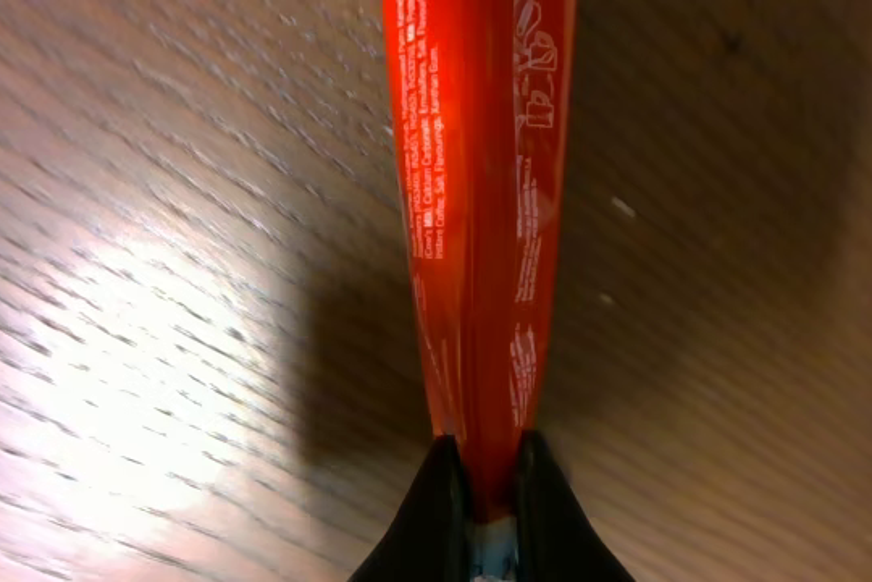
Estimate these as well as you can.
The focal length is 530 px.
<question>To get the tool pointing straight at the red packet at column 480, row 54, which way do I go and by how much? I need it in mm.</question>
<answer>Right 0 millimeters / up 71 millimeters</answer>
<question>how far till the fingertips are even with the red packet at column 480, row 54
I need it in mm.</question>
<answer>Roughly 6 millimeters</answer>
